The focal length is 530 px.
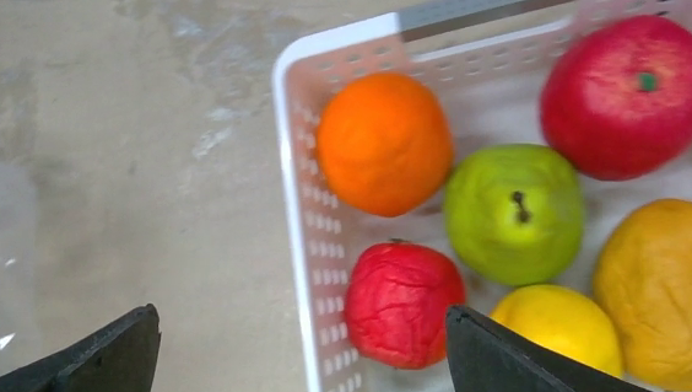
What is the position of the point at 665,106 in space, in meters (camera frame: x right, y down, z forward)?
(0.135, -0.037, 0.238)

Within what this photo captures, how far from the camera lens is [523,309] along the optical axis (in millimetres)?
257

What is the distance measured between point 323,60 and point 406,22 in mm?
45

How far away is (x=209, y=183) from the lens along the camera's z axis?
0.366 m

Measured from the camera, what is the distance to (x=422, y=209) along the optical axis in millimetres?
324

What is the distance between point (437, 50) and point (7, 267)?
0.357 m

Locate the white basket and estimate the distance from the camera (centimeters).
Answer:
(298, 242), 25.5 centimeters

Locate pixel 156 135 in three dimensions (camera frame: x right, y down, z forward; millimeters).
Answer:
(-138, -43, 381)

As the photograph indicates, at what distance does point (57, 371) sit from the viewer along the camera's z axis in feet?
0.306

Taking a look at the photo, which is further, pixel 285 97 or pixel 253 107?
pixel 253 107

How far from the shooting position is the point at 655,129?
24.0cm

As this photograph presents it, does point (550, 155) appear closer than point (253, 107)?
Yes

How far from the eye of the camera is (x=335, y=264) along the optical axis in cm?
29.7

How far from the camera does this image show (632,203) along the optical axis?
0.974 feet

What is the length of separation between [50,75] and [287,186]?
272 mm

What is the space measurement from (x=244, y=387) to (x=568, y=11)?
0.930 ft

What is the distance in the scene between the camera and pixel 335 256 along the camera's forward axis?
299mm

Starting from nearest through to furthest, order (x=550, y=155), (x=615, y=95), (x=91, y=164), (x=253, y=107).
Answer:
(x=615, y=95) → (x=550, y=155) → (x=253, y=107) → (x=91, y=164)
